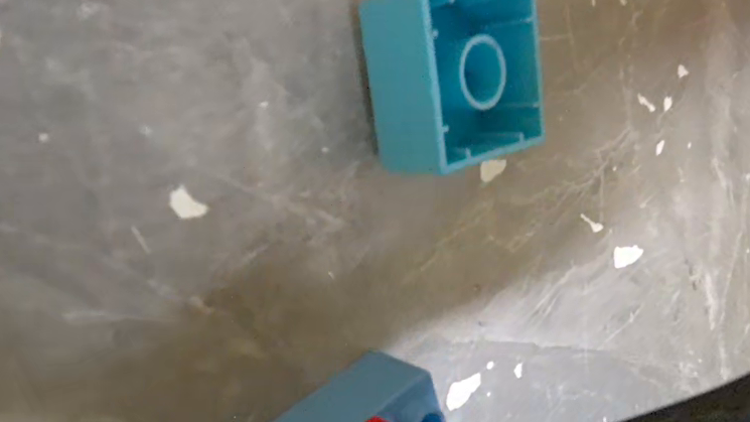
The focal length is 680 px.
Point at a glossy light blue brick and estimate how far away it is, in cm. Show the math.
Pixel: (450, 40)
Endpoints: (369, 85), (539, 70)
Apparent span = √((539 - 369)² + (85 - 70)²) = 171 px
Real span ≈ 3.5 cm
Distance = focal length · real span / apparent span = 680 · 3.5 / 171 = 13.9 cm
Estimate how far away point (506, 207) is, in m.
0.175
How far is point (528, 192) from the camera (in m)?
0.180
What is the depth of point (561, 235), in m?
0.192
